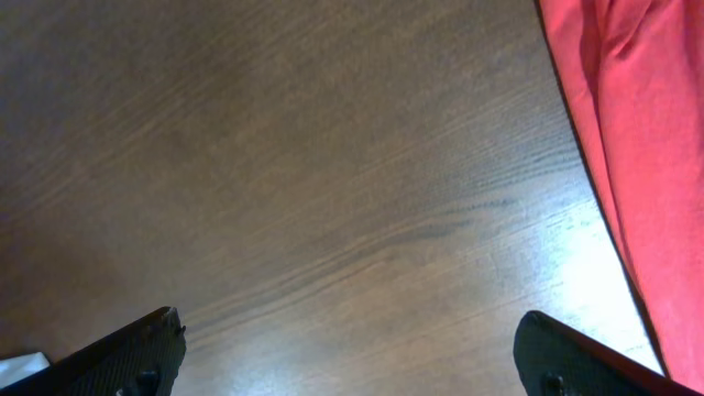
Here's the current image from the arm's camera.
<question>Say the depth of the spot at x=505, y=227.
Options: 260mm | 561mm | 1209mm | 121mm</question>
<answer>260mm</answer>
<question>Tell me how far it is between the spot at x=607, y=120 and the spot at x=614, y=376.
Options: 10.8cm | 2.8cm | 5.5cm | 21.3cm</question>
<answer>21.3cm</answer>
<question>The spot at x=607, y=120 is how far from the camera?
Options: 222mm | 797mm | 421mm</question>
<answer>222mm</answer>
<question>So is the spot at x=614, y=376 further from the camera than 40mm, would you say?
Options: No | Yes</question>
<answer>Yes</answer>
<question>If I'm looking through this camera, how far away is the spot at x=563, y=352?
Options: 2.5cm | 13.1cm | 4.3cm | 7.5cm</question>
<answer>7.5cm</answer>
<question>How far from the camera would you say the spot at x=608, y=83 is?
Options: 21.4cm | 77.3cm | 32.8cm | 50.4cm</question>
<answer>21.4cm</answer>
